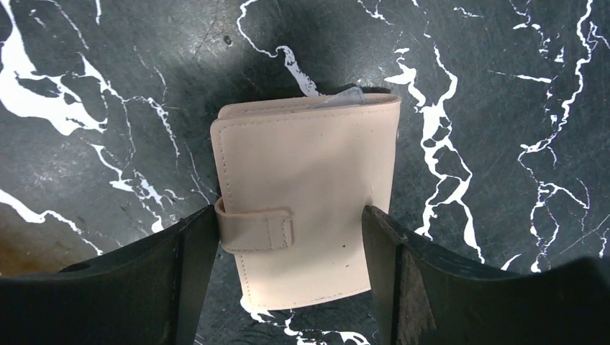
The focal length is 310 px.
**I'm curious how wide the card holder is. In inches, please. Number only.**
3.1

**How far from the camera would you say the table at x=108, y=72 is in inches? Number only.**
4.8

**What distance is the card holder from the camera at in inches? Number only.**
5.1

